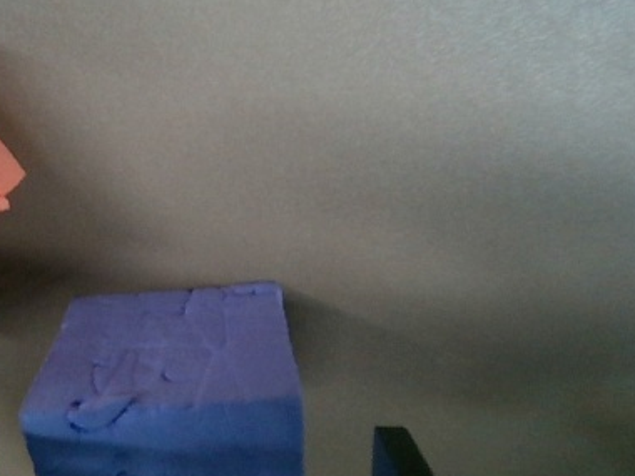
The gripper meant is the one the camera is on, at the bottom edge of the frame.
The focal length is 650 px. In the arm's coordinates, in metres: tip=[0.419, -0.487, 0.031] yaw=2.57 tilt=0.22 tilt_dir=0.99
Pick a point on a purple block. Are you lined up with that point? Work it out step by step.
Purple block: pixel (172, 456)
Going straight down, the gripper lands at: (183, 459)
Gap right in the picture ~ 0.000 m
Gap up in the picture ~ 0.017 m
Picture right, in the arm's axes = (cos(yaw), sin(yaw)) = (cos(2.57), sin(2.57)) = (-0.841, 0.541)
Picture up, in the arm's axes = (-sin(yaw), cos(yaw)) = (-0.541, -0.841)
Move = gap right * picture right + gap up * picture up = 0.000 * (-0.841, 0.541) + 0.017 * (-0.541, -0.841) = (-0.009, -0.014) m
Goal = tip + move = (0.419, -0.487) + (-0.009, -0.014) = (0.410, -0.501) m
Distance to move = sqrt((-0.009)**2 + (-0.014)**2) = 0.017 m
Lined up (within 0.02 m)? 0.017 < 0.02, so yes
